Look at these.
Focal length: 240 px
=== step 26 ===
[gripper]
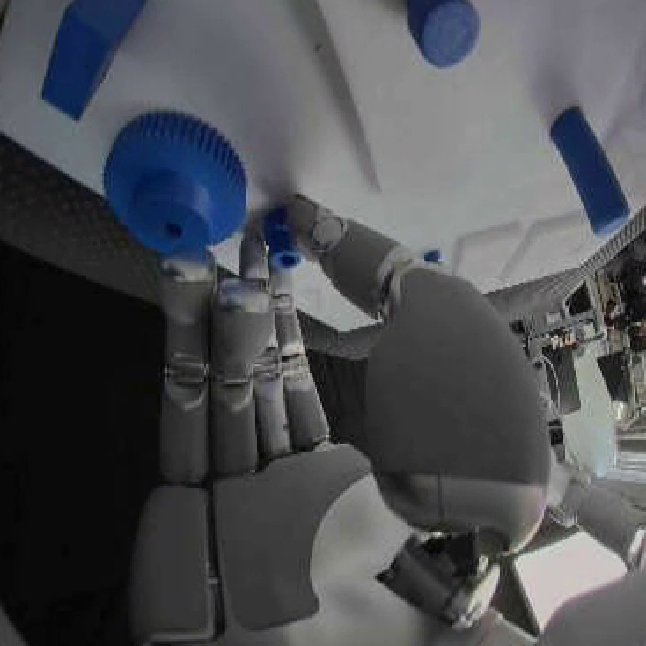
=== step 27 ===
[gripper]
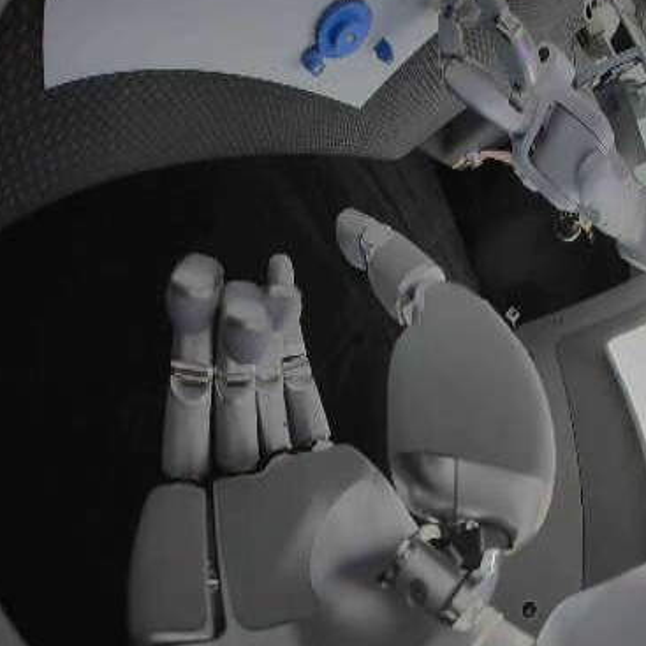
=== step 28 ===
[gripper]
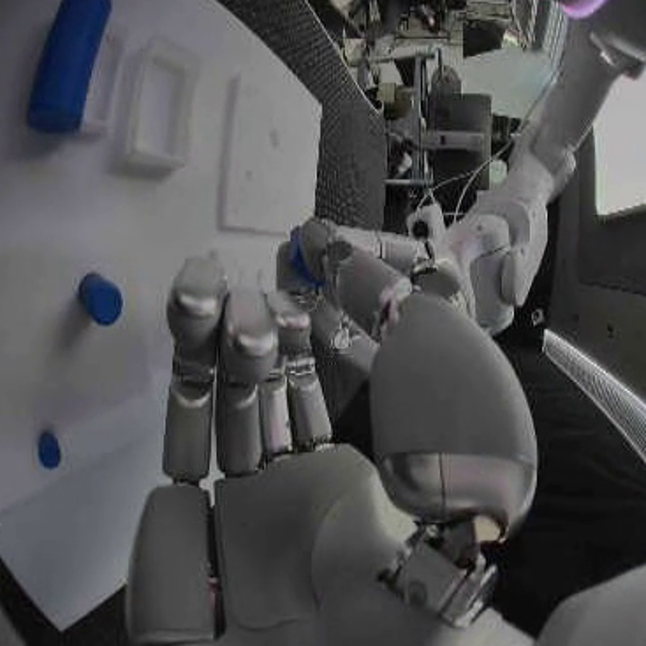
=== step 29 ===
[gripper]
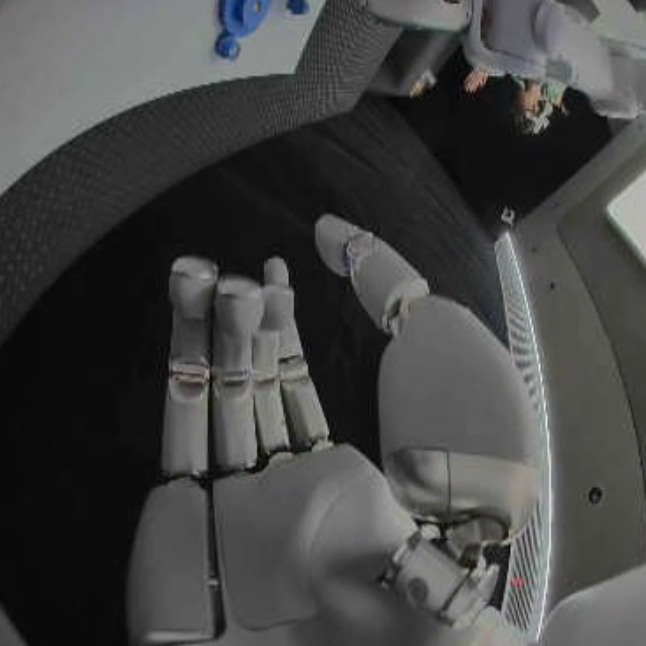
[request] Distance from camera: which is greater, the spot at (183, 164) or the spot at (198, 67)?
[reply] spot at (183, 164)
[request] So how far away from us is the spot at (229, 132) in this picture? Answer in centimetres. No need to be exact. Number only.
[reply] 28
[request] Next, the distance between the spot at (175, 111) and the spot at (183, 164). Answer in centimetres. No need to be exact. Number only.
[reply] 7
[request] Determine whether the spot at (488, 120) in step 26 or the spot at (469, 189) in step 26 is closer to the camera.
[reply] spot at (488, 120) in step 26
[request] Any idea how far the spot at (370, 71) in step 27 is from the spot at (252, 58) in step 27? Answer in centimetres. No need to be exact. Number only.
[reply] 17
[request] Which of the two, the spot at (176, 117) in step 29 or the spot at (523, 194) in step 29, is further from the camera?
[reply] spot at (523, 194) in step 29
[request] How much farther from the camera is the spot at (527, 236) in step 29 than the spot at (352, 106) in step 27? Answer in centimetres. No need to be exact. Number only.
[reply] 196
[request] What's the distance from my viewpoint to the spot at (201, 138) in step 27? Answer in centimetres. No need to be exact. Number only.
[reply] 21
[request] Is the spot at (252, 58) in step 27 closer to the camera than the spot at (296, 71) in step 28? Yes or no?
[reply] yes
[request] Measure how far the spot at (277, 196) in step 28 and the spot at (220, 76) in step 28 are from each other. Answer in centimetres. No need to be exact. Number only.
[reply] 11
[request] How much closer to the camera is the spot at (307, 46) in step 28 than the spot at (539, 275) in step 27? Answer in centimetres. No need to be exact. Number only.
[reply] 195
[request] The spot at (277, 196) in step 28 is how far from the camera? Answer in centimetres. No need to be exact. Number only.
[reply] 23
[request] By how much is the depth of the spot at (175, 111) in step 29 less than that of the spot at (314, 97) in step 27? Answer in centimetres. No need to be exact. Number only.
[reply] 8
